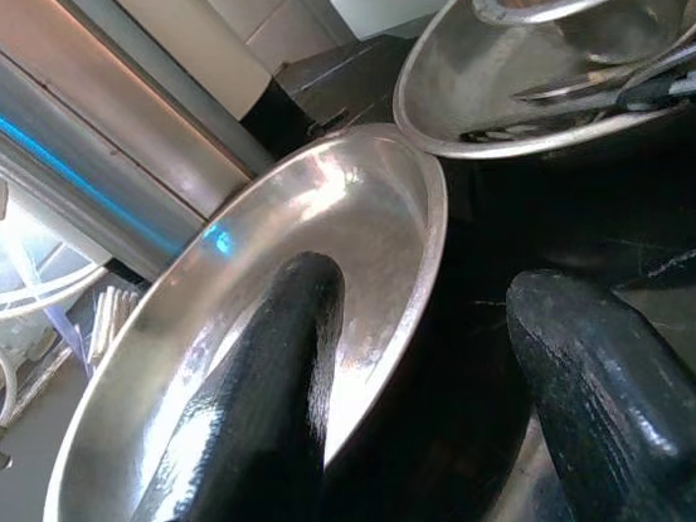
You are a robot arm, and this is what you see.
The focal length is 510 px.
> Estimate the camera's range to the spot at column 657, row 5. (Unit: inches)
Around 5.4 inches.
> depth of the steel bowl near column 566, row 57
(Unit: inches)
Around 7.3 inches.
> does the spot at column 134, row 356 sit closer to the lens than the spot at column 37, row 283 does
Yes.
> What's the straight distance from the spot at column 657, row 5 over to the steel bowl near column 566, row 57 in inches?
Around 1.9 inches.
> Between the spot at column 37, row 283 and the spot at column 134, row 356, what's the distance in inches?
Around 10.7 inches.
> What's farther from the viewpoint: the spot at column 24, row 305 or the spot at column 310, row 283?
The spot at column 24, row 305.
